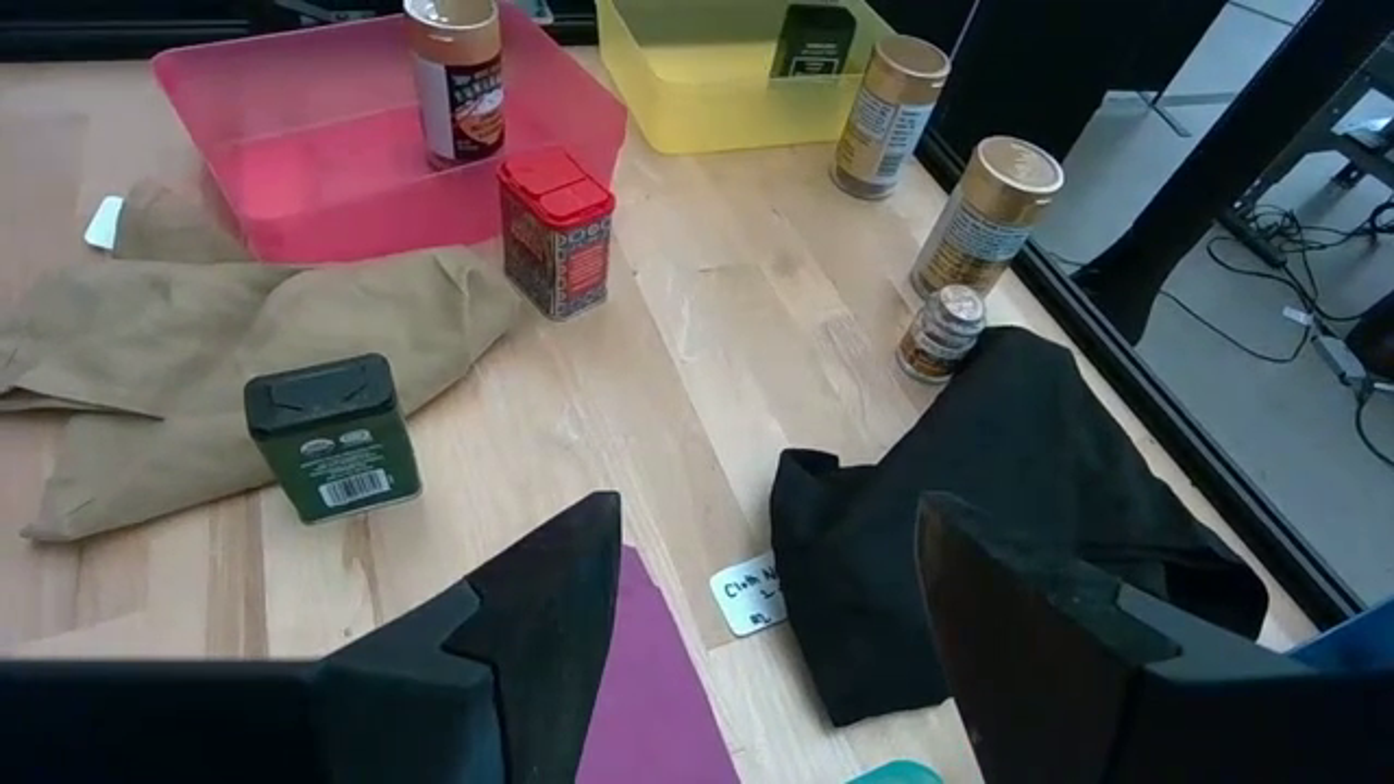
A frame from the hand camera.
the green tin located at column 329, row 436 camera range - 30.3 cm
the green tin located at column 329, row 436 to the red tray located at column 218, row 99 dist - 32.7 cm
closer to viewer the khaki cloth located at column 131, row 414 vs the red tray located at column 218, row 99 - the khaki cloth
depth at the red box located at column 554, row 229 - 39.5 cm
